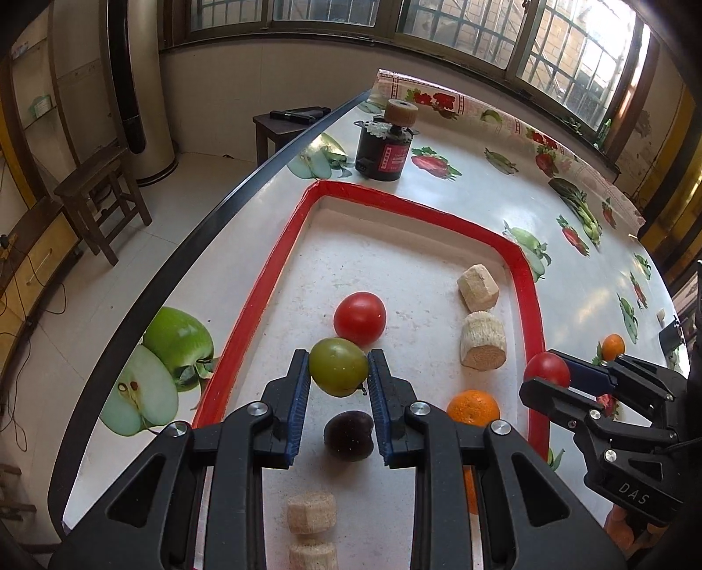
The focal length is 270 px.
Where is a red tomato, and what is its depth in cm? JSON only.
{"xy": [360, 318], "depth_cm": 15.3}
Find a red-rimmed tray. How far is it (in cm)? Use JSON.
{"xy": [272, 272], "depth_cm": 16.7}
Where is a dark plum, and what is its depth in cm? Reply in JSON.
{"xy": [349, 436], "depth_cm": 11.8}
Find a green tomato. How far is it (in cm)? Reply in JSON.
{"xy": [338, 366], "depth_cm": 11.0}
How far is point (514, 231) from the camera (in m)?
0.28
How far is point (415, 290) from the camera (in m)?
0.20
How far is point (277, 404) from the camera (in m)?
0.08
